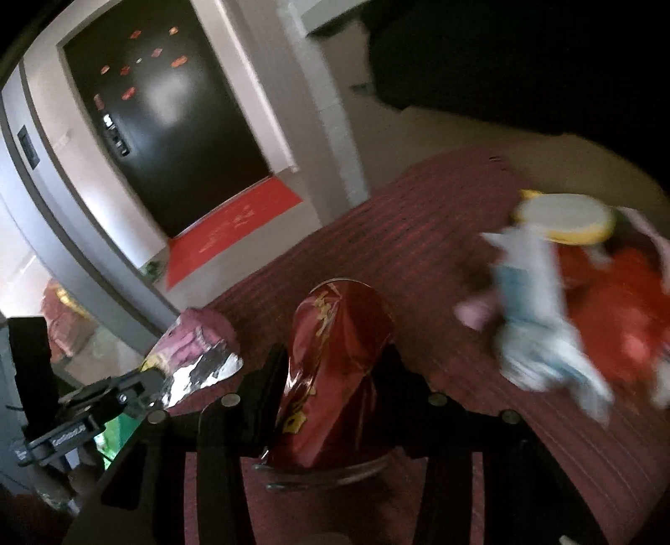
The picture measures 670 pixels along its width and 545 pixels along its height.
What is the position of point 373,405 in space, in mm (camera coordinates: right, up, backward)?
(16, -47, -91)

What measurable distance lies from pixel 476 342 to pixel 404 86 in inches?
12.49

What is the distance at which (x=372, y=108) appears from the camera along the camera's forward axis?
1.412 ft

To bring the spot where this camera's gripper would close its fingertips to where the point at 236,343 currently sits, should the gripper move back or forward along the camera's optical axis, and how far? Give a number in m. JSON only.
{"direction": "forward", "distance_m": 0.044}

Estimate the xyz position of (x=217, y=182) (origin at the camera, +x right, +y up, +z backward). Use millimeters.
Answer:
(-890, 779, -1734)

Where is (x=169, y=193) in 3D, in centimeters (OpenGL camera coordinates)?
(-124.1, 68.9, -158.5)

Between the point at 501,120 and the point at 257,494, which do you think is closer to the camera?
the point at 257,494

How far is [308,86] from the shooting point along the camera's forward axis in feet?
1.470

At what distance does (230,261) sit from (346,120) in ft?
3.227

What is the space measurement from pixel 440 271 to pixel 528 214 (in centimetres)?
11.8

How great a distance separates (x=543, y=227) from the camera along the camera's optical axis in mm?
170

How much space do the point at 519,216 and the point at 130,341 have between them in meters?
0.935

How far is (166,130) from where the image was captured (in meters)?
1.311

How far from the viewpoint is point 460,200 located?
0.820 feet

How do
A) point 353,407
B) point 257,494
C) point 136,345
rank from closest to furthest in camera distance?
1. point 353,407
2. point 257,494
3. point 136,345

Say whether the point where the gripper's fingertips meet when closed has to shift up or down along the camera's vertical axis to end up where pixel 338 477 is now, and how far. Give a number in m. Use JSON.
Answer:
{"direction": "down", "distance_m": 0.035}

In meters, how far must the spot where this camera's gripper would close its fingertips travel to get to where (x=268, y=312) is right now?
0.132

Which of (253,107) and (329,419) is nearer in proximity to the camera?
(329,419)

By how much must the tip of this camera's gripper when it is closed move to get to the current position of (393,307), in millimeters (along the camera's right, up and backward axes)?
(48, 18, -73)

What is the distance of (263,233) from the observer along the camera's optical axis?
1364mm

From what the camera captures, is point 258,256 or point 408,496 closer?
point 408,496

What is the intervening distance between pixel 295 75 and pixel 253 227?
3.595 ft

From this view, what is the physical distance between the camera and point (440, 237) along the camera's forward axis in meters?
0.233

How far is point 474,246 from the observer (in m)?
0.212

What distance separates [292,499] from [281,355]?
113 millimetres

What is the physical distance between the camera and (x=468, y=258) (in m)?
0.206

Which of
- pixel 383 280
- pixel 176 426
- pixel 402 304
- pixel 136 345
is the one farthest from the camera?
pixel 136 345
